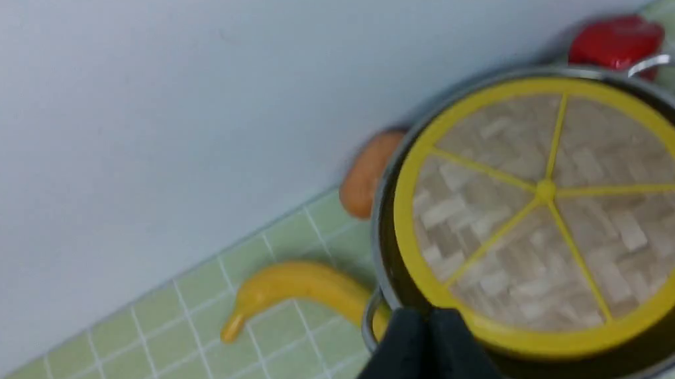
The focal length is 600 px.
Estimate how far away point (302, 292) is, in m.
0.51
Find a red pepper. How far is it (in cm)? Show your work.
Pixel: (618, 40)
Edges: (573, 42), (662, 42)
Span in pixels = 662 - 573 = 89 px
Real span ≈ 7.3 cm
Depth = focal length * real span / span in pixels = 600 * 7.3 / 89 = 49.2 cm
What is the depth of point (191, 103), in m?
0.38
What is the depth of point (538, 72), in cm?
49.0
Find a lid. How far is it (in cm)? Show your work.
Pixel: (553, 206)
Edges: (430, 123), (674, 304)
Span in pixels = sqrt((674 - 430)^2 + (304 - 123)^2) = 304 px
Real span ≈ 21.7 cm
Depth = focal length * real span / span in pixels = 600 * 21.7 / 304 = 42.8 cm
